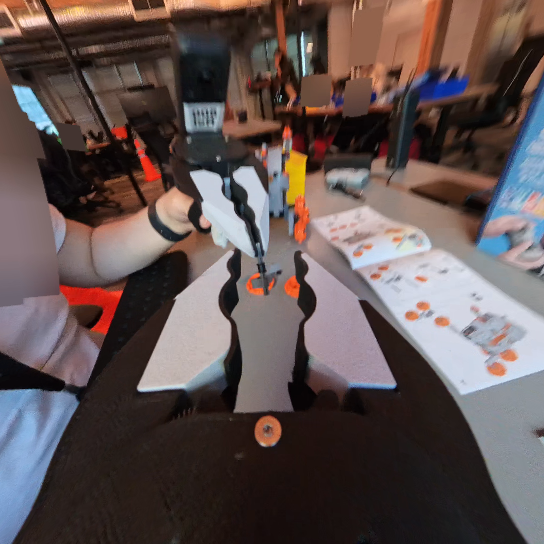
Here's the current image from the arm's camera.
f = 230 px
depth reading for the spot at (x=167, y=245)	14 inches.
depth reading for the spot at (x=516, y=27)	182 inches.
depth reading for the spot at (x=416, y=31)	177 inches.
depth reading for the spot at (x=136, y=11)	170 inches.
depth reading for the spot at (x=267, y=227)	8 inches.
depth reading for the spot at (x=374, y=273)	12 inches.
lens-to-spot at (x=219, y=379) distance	3 inches.
